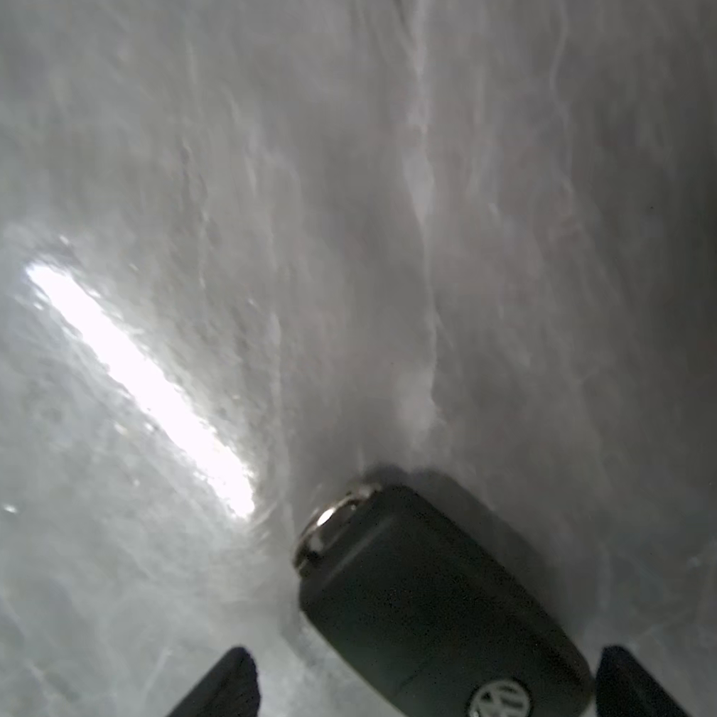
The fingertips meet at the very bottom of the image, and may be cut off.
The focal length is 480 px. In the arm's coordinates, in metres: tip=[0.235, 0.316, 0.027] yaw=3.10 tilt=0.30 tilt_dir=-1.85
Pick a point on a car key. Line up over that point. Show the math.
Car key: at (438, 629)
Going straight down, the gripper lands at: (410, 675)
Offset right in the image: about 0.005 m
Offset up in the image: about 0.009 m
Image right, in the arm's axes = (cos(yaw), sin(yaw)) = (cos(3.10), sin(3.10)) = (-0.999, 0.042)
Image up, in the arm's axes = (-sin(yaw), cos(yaw)) = (-0.042, -0.999)
Move = offset right * image right + offset up * image up = 0.005 * (-0.999, 0.042) + 0.009 * (-0.042, -0.999) = (-0.005, -0.009) m
New position = tip + move = (0.235, 0.316) + (-0.005, -0.009) = (0.230, 0.307) m
Distance to move = sqrt((-0.005)^2 + (-0.009)^2) = 0.010 m
Lined up to begin with (within 0.02 m)? 0.010 < 0.02, so yes
